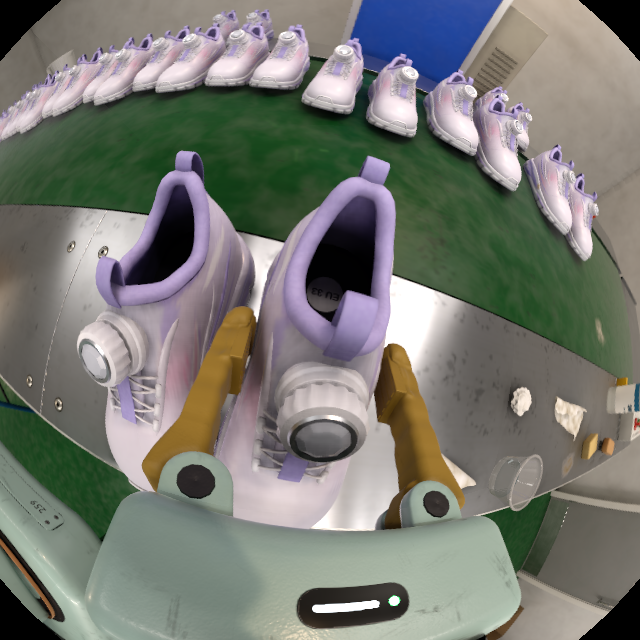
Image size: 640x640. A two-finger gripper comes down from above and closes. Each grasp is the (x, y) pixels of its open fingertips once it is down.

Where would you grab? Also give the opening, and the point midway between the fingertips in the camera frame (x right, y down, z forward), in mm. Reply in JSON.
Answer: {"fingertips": [[514, 423], [517, 379]], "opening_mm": 56, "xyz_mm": [243, 101, 227]}

